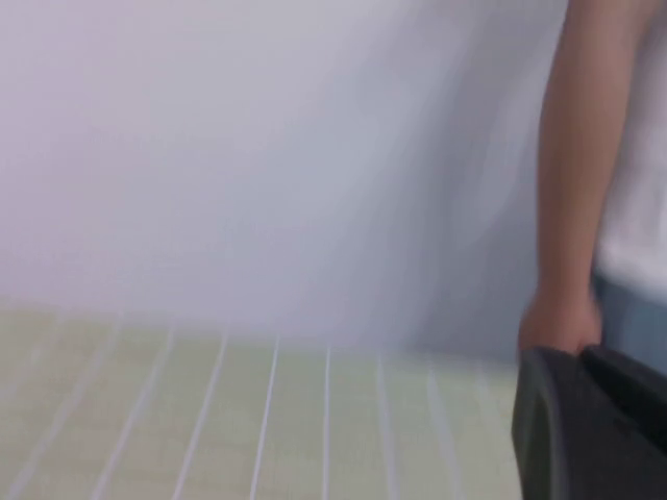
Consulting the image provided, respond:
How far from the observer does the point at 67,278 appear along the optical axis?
66.2 cm

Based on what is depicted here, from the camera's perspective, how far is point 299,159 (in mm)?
630

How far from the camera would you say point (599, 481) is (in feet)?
0.230

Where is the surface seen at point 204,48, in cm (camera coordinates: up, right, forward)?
(19.3, -11.4, 58.1)

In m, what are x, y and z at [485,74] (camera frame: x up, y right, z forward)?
(0.178, 0.150, 0.612)

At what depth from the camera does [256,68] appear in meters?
0.591

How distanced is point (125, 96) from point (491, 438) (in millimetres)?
447

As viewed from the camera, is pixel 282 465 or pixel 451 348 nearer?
pixel 282 465

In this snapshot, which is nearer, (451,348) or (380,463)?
(380,463)

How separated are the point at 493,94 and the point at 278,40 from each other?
214mm

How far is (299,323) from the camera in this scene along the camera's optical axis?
2.318ft

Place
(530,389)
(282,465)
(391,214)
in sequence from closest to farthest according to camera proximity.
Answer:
(530,389) < (282,465) < (391,214)

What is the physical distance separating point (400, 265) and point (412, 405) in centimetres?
18.4

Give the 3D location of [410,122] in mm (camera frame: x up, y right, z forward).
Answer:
(135, 80, 624)

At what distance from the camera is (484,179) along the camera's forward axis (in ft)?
2.149

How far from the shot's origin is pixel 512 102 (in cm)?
62.5

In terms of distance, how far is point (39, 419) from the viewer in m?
0.489

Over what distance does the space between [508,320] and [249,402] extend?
1.100 ft

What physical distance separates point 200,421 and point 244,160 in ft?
0.847

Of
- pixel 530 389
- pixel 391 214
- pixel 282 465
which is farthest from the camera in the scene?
pixel 391 214

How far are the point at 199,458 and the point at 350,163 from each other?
1.048ft

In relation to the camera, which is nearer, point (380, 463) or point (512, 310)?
point (380, 463)

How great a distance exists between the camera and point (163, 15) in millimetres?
570
